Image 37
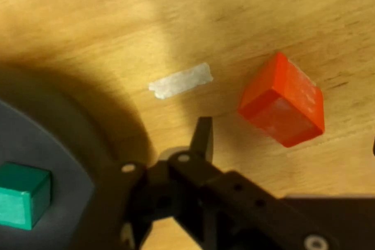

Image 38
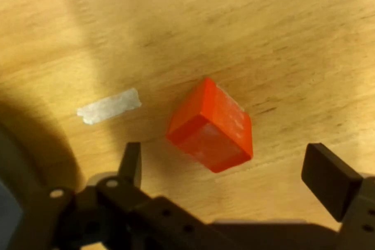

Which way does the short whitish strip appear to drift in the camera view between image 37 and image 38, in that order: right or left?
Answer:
left
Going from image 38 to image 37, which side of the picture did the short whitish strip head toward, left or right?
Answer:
right
